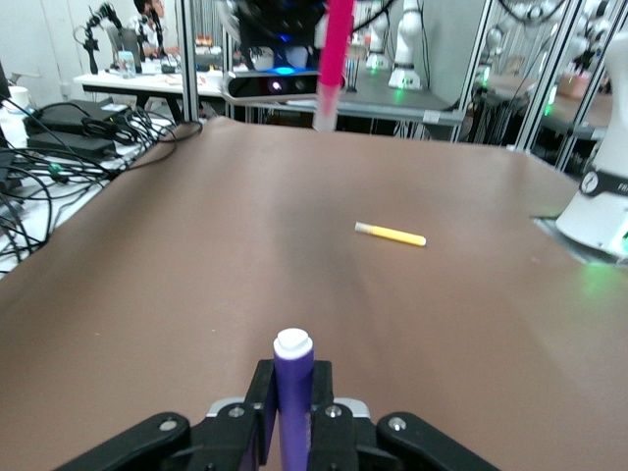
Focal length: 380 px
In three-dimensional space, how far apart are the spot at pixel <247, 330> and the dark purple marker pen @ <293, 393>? about 34.8 cm
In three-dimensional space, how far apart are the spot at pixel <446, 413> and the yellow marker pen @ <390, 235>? about 37.4 cm
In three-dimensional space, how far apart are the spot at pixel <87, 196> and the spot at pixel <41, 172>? about 12.4 cm
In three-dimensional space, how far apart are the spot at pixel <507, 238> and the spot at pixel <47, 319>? about 77.8 cm
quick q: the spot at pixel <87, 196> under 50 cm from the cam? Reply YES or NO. NO
